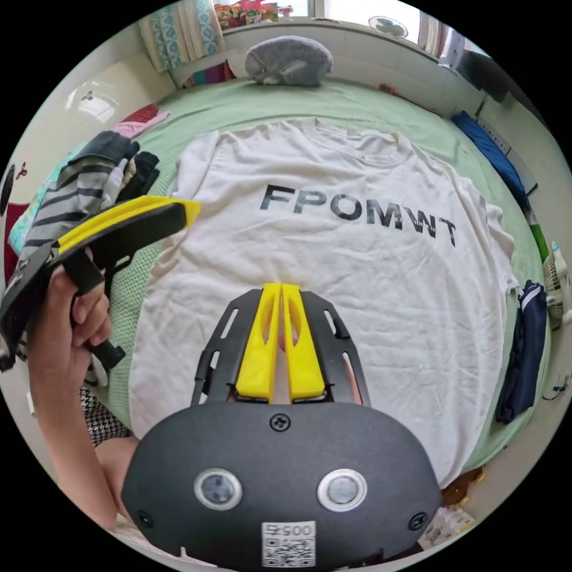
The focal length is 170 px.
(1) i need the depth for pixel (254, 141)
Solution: 23.9 centimeters
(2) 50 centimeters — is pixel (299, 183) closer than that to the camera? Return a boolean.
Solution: True
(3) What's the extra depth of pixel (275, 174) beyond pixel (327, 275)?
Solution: 4.1 centimeters
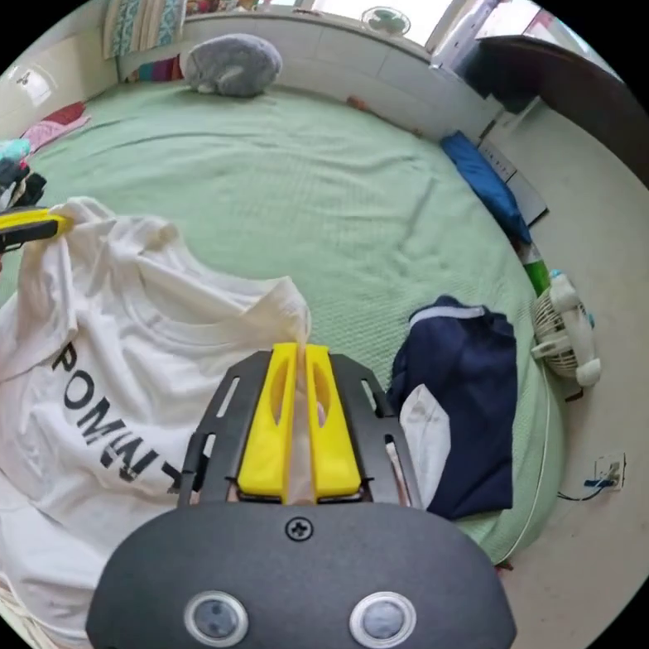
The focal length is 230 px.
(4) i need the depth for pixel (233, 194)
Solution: 28.7 centimeters
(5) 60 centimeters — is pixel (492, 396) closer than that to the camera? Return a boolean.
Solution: True
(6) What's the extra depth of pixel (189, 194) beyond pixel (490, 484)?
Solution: 5.9 centimeters
